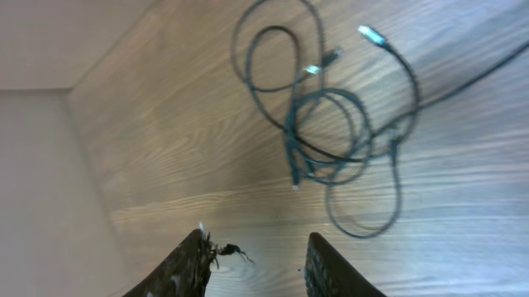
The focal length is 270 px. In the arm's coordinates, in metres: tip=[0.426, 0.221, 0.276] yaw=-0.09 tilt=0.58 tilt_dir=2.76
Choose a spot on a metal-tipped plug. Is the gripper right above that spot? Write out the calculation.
Metal-tipped plug: pixel (372, 35)
Spot straight below the gripper: (387, 124)
Error right in the image ≈ -0.027 m
Error up in the image ≈ 0.103 m
Image right, in the arm's axes = (cos(yaw), sin(yaw)) = (cos(-0.09), sin(-0.09)) = (0.996, -0.090)
Image up, in the arm's axes = (-sin(yaw), cos(yaw)) = (0.090, 0.996)
Move = error right × image right + error up × image up = -0.027 × (0.996, -0.090) + 0.103 × (0.090, 0.996) = (-0.018, 0.105) m
Target = tip + move = (0.426, 0.221) + (-0.018, 0.105) = (0.408, 0.326) m
Distance to move = √((-0.018)² + 0.105²) = 0.107 m
Lined up (within 0.02 m)? 0.107 ≥ 0.02, so no
